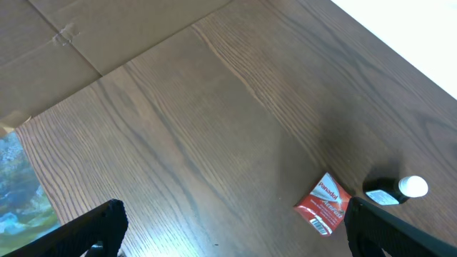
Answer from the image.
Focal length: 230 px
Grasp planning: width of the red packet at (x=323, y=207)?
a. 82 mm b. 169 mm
a. 82 mm
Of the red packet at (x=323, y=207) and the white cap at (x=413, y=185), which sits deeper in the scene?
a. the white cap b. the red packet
b. the red packet
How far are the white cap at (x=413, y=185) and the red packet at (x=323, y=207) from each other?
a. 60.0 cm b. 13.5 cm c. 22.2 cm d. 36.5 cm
b. 13.5 cm
